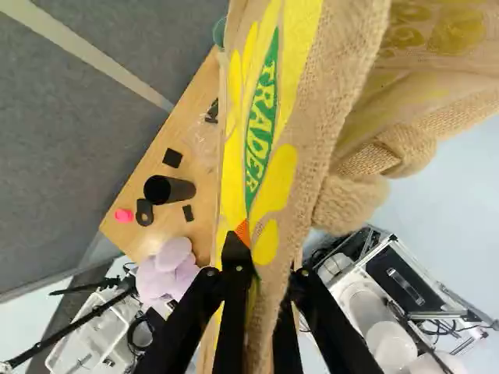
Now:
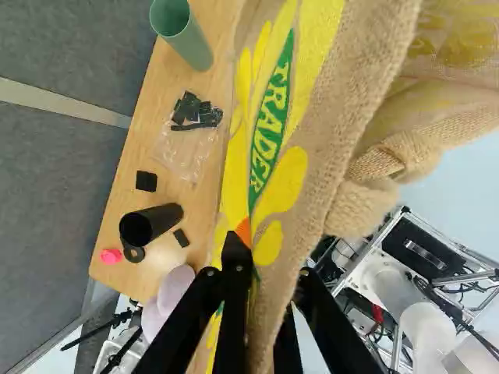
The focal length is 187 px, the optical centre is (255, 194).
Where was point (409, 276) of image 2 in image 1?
[386, 300]
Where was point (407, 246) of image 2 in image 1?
[390, 274]
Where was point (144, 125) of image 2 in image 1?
[184, 112]
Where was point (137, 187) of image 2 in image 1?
[164, 161]
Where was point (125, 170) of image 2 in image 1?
[158, 145]
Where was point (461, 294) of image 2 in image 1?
[436, 336]
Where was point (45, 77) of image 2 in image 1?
[123, 55]
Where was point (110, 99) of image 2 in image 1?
[163, 85]
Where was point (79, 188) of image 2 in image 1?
[117, 150]
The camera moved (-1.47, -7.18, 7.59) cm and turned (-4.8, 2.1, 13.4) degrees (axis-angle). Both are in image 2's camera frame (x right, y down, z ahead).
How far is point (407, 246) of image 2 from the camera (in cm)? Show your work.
In image 1: (390, 274)
Lens distortion: small
With the camera's turn undone = (390, 274) rotated by (4.8, -2.1, -13.4) degrees = (389, 224)
Parallax in y = 224 − 246 = -22 px
Pixels from centre = 224 − 194 = 30 px
Depth = (focal length × move down − pixels from centre × move ahead) / parallax = (187 × (-7.18) − 30 × 7.59) / (-22) = (-1342.66 − 227.7) / (-22) = -1570.36 / (-22) = 71.4 cm
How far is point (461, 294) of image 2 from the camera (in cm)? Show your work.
In image 1: (436, 336)
Lens distortion: too large to triangulate
Estimated depth ≈ 74.7 cm
